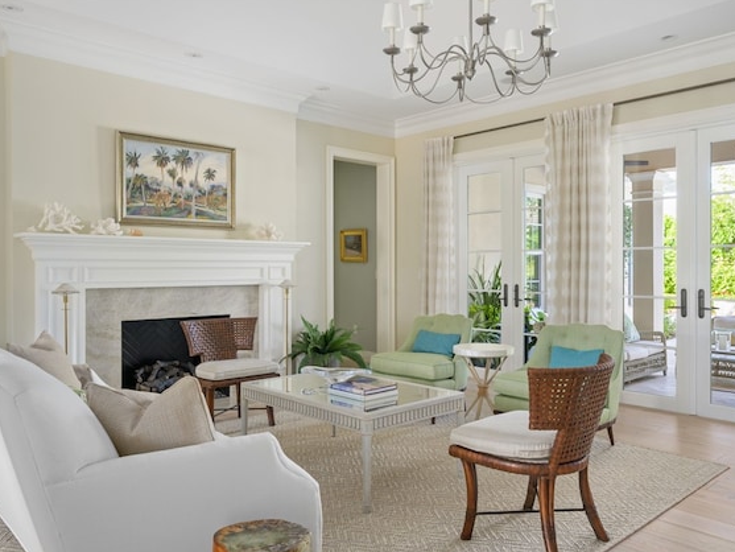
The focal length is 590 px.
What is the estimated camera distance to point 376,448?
399 centimetres

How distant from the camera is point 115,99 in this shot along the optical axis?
4783 mm

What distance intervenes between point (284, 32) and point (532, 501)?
398 centimetres

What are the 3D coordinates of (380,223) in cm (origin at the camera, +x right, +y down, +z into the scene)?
(16, -64, 725)

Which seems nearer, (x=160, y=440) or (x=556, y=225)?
(x=160, y=440)

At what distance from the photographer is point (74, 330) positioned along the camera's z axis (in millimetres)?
4487

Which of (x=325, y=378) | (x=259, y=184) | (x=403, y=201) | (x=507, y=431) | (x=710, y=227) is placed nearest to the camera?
(x=507, y=431)

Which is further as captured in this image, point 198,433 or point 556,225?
point 556,225

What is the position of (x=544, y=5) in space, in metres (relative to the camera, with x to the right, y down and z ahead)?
(0.91, -1.38, 3.02)

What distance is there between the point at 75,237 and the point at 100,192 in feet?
1.71

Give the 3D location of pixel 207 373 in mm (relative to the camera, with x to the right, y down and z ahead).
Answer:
(-1165, 708, 4320)

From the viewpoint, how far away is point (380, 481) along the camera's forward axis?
3.39 meters

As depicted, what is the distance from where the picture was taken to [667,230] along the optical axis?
4999 mm

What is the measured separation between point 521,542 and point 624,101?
159 inches

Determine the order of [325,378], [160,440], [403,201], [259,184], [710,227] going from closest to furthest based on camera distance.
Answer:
[160,440], [325,378], [710,227], [259,184], [403,201]

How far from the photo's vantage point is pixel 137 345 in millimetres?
5029

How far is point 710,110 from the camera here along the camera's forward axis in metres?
4.66

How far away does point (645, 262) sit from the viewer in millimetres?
5125

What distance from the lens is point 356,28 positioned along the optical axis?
5.04m

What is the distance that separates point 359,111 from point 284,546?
558cm

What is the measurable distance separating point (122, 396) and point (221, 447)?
0.39m

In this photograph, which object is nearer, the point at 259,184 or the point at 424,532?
the point at 424,532

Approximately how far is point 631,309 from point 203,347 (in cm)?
370
